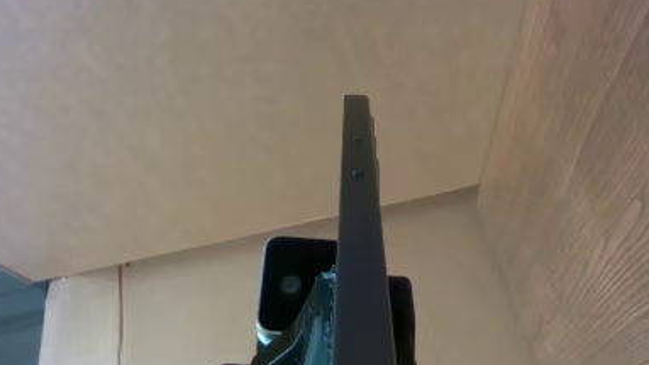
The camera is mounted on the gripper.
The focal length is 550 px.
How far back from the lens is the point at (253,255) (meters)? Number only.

0.976

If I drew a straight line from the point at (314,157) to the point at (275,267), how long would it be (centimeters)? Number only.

55.0

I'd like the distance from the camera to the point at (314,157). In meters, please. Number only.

0.774

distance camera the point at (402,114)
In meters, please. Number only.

0.728

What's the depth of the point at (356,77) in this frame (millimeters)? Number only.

653

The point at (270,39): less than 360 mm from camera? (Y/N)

N

